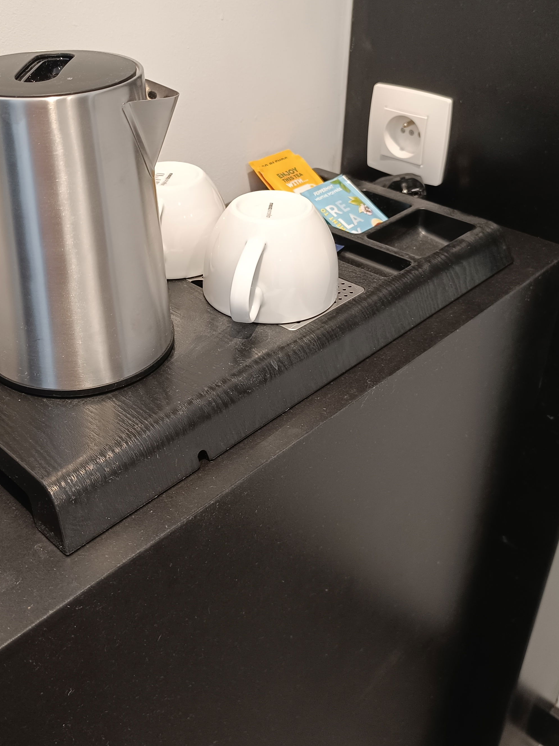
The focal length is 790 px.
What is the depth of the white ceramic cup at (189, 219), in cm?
57.6
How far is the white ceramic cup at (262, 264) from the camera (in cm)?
52.4
